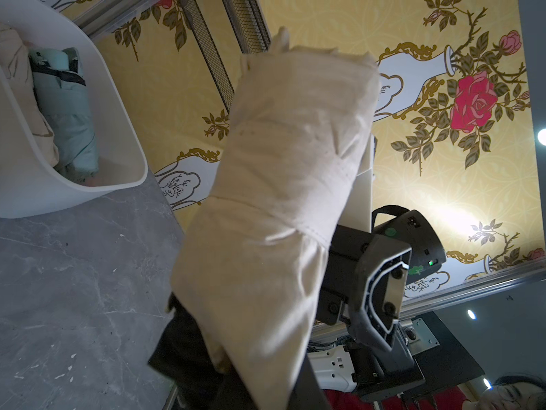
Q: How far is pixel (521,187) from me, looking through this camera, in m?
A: About 0.629 metres from the camera.
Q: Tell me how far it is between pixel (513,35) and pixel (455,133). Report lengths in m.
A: About 0.216 metres, straight-line.
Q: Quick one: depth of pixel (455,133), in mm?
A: 596 millimetres or so.
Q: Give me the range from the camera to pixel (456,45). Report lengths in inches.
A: It's 21.1 inches away.
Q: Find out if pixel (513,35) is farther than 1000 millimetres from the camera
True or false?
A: False
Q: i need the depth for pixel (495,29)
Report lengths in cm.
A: 52.3 centimetres, roughly.
